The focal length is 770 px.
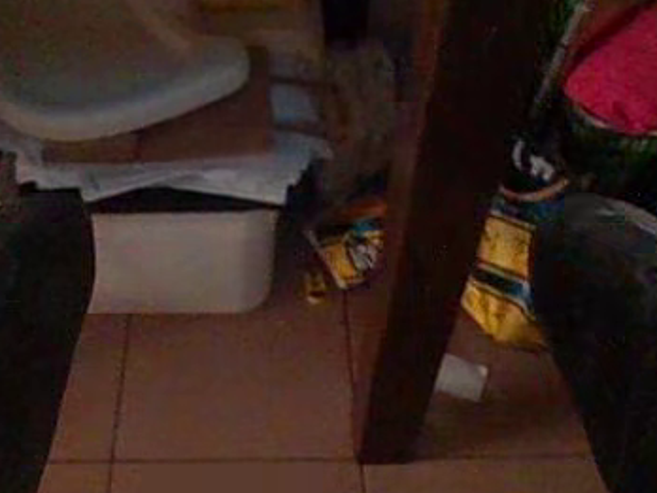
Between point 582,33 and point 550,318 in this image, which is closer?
point 550,318

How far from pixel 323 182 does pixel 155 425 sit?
35.3 cm

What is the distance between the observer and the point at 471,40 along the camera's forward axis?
423 millimetres

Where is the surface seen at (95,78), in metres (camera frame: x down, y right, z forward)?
(-0.175, -0.243, 0.776)

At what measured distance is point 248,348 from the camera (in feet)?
3.047

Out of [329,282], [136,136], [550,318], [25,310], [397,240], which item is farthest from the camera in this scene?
[329,282]

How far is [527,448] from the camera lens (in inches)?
34.41

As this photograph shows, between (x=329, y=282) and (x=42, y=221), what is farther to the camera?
(x=329, y=282)

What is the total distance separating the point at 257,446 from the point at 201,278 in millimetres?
205

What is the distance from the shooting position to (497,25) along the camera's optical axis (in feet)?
1.368

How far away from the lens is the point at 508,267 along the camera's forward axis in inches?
36.30

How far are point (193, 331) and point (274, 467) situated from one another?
0.649ft

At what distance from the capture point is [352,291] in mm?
990

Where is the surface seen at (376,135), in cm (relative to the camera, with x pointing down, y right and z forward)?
(-14.0, 6.0, 96.3)

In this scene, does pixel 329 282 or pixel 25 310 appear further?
pixel 329 282

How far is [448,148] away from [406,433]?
0.409m

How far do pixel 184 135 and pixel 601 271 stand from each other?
760 millimetres

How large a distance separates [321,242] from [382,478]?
29.9 cm

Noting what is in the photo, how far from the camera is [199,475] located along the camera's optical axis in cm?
83.0

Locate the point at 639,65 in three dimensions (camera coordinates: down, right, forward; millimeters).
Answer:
(-216, 367, 923)

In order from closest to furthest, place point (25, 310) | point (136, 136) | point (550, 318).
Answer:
1. point (25, 310)
2. point (550, 318)
3. point (136, 136)

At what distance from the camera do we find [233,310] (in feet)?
3.168

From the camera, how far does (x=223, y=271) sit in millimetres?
905
